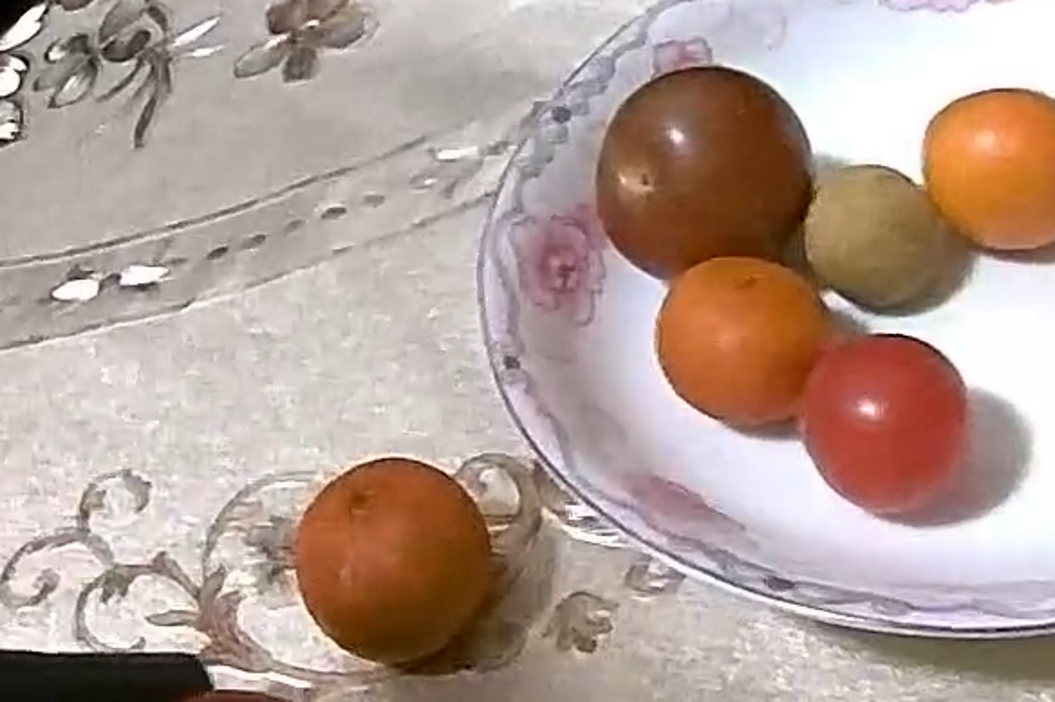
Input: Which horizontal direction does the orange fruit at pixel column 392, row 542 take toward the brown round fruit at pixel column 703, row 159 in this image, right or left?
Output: right
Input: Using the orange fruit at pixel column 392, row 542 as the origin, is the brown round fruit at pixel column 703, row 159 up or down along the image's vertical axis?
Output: up
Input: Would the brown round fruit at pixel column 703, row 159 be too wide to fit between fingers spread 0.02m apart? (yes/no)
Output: yes
